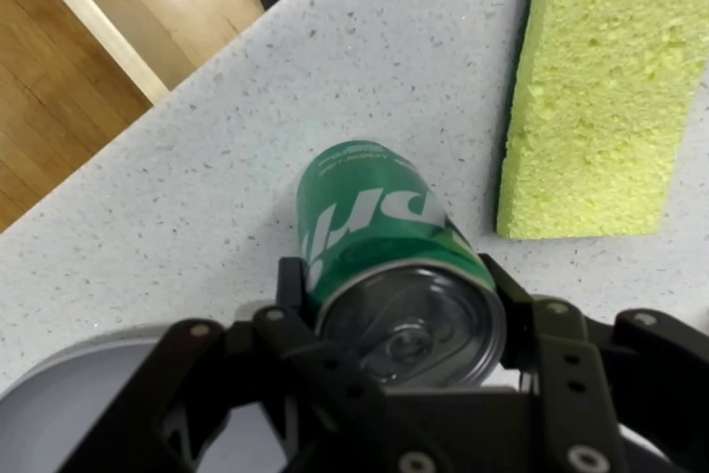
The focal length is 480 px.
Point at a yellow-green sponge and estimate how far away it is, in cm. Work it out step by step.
Location: (601, 125)
Endpoints: (511, 104), (683, 130)
Size in pixels = √((683 - 511)² + (130 - 104)²) = 174 px
Real size ≈ 7.0 cm
Distance from the camera = focal length × real size / size in pixels = 480 × 7.0 / 174 = 19.3 cm
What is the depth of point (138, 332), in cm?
25.0
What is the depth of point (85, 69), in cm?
106.5
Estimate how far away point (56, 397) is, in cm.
25.0
